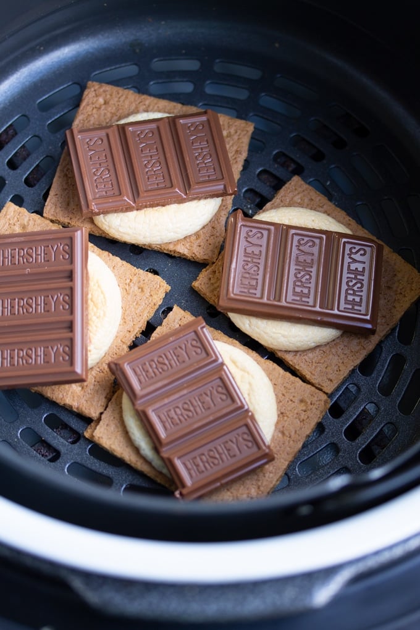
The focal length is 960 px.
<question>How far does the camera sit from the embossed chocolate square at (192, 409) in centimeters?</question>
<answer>about 32.2 cm</answer>
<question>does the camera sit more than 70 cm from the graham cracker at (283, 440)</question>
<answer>no</answer>
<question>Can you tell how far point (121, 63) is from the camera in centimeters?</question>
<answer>about 37.8 cm</answer>
